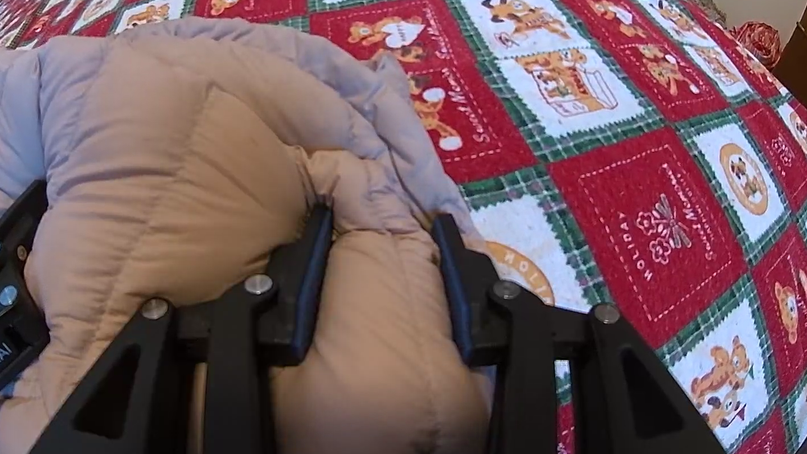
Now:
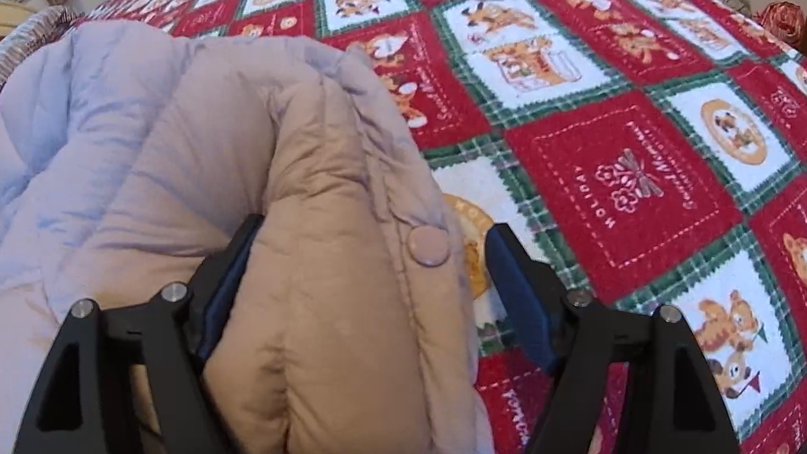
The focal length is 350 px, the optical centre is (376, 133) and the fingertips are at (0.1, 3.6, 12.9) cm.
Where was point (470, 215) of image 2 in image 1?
[521, 269]
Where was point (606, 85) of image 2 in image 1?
[641, 117]
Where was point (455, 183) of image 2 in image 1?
[501, 227]
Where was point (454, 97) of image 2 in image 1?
[490, 114]
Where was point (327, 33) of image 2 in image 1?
[322, 6]
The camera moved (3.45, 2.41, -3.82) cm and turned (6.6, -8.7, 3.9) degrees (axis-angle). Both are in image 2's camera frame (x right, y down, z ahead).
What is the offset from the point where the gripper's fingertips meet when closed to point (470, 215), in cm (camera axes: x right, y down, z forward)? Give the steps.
Same point in image 1: (521, 269)
Lens distortion: too large to triangulate
Depth by eye ≈ 13.5 cm
Right of the camera ≈ 3.8 cm
Down from the camera ≈ 3.3 cm
Offset = (right, down, depth) − fingertips = (3.8, 3.3, 13.5) − (0.1, 3.6, 12.9) = (3.7, -0.3, 0.6) cm
Is that point where the fingertips would close? maybe
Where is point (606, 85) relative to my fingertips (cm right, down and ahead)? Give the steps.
Same point in image 1: (641, 117)
Lens distortion: too large to triangulate
Depth by eye ≈ 16.7 cm
Right of the camera ≈ 13.1 cm
Down from the camera ≈ -2.8 cm
Offset = (right, down, depth) − fingertips = (13.1, -2.8, 16.7) − (0.1, 3.6, 12.9) = (13.0, -6.4, 3.8) cm
Is that point where the fingertips would close? no
